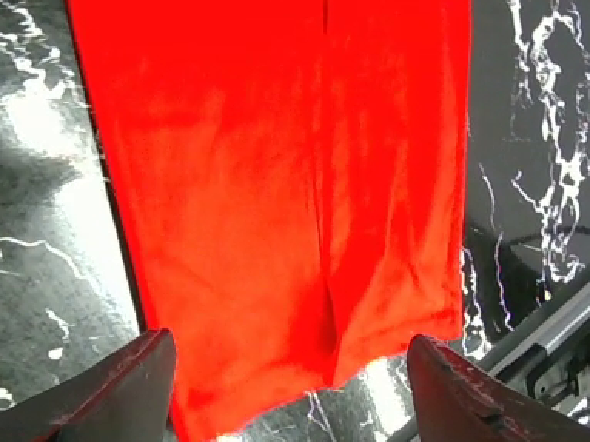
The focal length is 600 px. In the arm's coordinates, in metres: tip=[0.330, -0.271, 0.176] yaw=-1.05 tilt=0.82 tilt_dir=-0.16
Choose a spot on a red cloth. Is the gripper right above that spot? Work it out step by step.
Red cloth: at (273, 43)
Spot straight below the gripper: (98, 231)
Gap right in the image: about 0.089 m
Gap up in the image: about 0.087 m
Image right, in the arm's axes = (cos(yaw), sin(yaw)) = (cos(-1.05), sin(-1.05)) = (0.498, -0.867)
Image up, in the arm's axes = (-sin(yaw), cos(yaw)) = (0.867, 0.498)
Move = gap right * image right + gap up * image up = 0.089 * (0.498, -0.867) + 0.087 * (0.867, 0.498) = (0.120, -0.034) m
New position = tip + move = (0.330, -0.271) + (0.120, -0.034) = (0.450, -0.305) m
Length of the move = sqrt(0.120^2 + (-0.034)^2) = 0.125 m
Lined up (within 0.02 m)? 0.125 >= 0.02, so no
